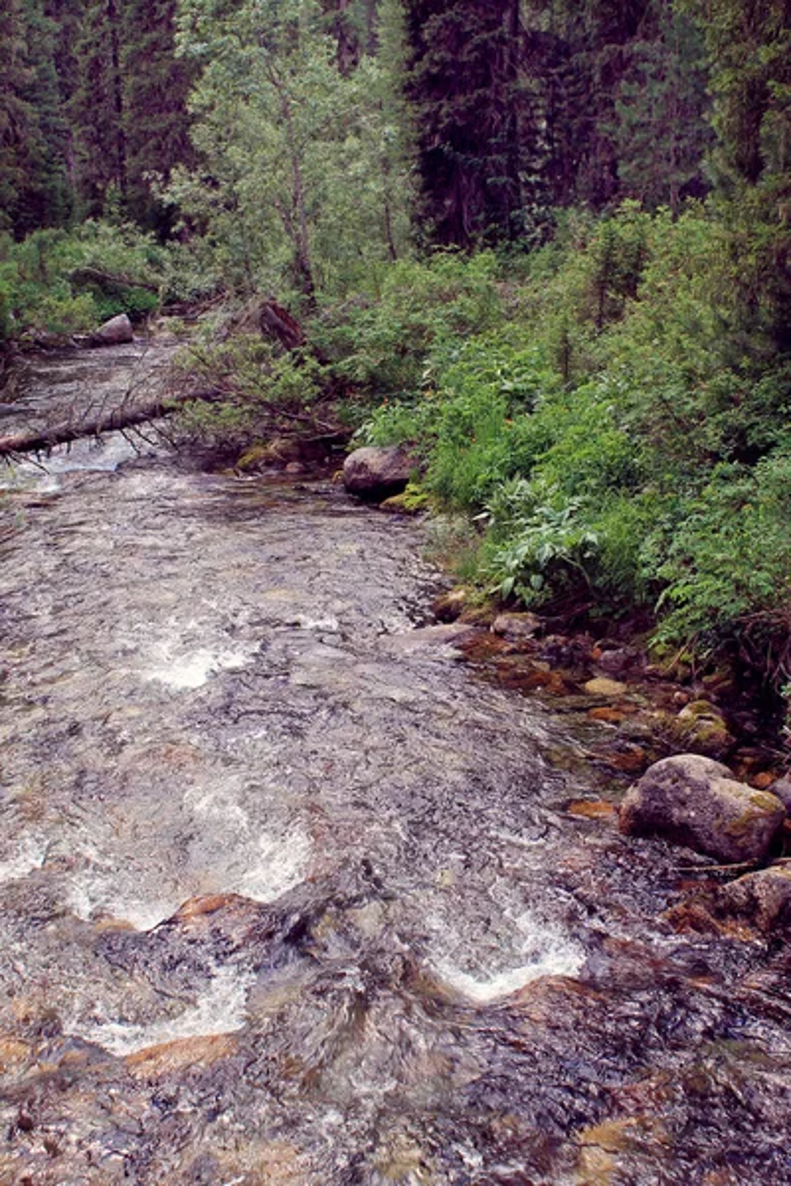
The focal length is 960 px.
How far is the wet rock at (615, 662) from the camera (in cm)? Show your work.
Endpoints: (596, 661), (638, 661)
True span ≈ 33.3 cm
Span in pixels = 638 - 596 = 42 px
Depth = focal length * true span / span in pixels = 960 * 33.3 / 42 = 761.1 cm
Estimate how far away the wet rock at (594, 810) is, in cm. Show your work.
Endpoints: (566, 807), (616, 811)
True span ≈ 29.5 cm
Span in pixels = sqrt((616 - 566)^2 + (811 - 807)^2) = 50 px
Depth = focal length * true span / span in pixels = 960 * 29.5 / 50 = 566.4 cm
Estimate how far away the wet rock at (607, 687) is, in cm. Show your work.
Endpoints: (583, 686), (627, 688)
True span ≈ 32.7 cm
Span in pixels = sqrt((627 - 583)^2 + (688 - 686)^2) = 44 px
Depth = focal length * true span / span in pixels = 960 * 32.7 / 44 = 713.5 cm
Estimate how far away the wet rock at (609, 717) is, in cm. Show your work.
Endpoints: (590, 709), (624, 720)
True span ≈ 25.4 cm
Span in pixels = sqrt((624 - 590)^2 + (720 - 709)^2) = 36 px
Depth = focal length * true span / span in pixels = 960 * 25.4 / 36 = 677.3 cm
